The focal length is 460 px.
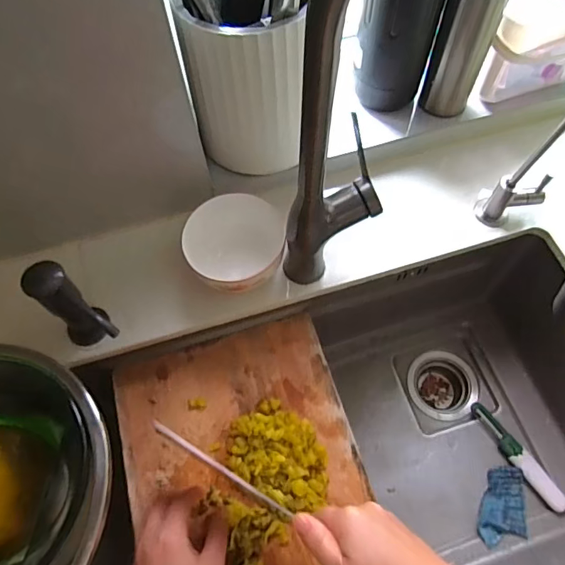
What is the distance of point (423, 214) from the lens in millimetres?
600

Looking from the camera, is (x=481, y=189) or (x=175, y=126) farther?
(x=481, y=189)

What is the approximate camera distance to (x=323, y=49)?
28.0cm

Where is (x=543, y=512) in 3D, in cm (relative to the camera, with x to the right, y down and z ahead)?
(34.5, 30.3, 61.7)

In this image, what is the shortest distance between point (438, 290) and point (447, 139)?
0.780ft

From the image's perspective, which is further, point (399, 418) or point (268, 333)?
point (399, 418)

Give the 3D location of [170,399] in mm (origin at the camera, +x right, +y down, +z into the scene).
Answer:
(-131, 136, 542)

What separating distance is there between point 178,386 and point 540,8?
615 mm

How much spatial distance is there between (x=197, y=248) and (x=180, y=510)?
267 mm

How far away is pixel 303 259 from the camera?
0.513 meters

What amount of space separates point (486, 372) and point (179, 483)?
1.561 feet

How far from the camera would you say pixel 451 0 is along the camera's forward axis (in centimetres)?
49.6

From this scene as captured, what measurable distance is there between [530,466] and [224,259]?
1.630ft

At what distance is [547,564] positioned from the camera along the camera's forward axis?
586 millimetres

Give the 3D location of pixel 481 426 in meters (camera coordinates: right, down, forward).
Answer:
(0.287, 0.206, 0.670)

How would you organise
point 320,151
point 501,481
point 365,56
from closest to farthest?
1. point 320,151
2. point 365,56
3. point 501,481

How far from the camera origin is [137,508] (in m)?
0.492

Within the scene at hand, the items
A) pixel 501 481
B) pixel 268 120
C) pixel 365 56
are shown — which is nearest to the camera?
pixel 268 120

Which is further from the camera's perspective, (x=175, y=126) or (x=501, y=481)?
(x=501, y=481)

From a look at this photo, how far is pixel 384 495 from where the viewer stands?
651mm

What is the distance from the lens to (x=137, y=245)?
59.2 centimetres

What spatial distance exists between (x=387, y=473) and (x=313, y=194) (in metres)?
0.444

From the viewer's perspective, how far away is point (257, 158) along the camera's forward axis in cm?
54.1
